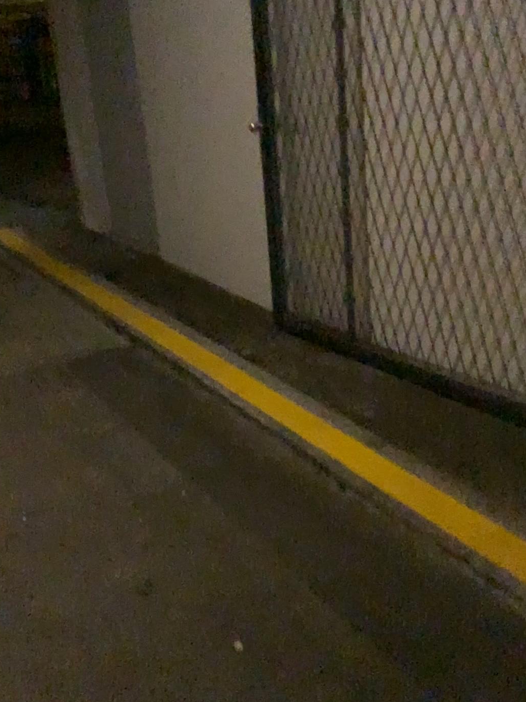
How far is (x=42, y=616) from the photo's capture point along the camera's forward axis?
2.35 meters

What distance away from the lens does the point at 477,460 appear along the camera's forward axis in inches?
114

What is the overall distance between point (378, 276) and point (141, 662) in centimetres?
211

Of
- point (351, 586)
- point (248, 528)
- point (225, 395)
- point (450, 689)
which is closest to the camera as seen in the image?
point (450, 689)

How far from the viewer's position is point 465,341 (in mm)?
3298

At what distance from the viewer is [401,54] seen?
3.25 meters

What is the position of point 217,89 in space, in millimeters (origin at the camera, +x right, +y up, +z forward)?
(-264, 1536, 4720)

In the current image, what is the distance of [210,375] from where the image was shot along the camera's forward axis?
3911mm

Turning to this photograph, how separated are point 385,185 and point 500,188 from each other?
0.66 m

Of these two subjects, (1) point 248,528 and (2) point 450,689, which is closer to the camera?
(2) point 450,689

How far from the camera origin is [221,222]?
496cm

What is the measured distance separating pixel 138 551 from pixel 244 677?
0.70 metres

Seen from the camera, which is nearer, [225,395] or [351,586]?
[351,586]

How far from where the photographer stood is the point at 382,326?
3.73 meters

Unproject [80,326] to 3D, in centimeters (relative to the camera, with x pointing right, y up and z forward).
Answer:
(-108, 15, 482)

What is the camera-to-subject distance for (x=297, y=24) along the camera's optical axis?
3760mm

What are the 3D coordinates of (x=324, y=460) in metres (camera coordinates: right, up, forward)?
(0.23, -0.41, 3.05)

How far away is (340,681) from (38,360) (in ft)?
9.35

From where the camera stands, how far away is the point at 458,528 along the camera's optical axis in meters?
2.49

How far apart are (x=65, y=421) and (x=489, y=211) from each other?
202cm

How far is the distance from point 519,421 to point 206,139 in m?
2.82

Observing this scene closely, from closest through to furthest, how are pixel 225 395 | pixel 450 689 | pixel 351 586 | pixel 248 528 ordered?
pixel 450 689 → pixel 351 586 → pixel 248 528 → pixel 225 395

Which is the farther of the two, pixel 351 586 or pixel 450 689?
pixel 351 586
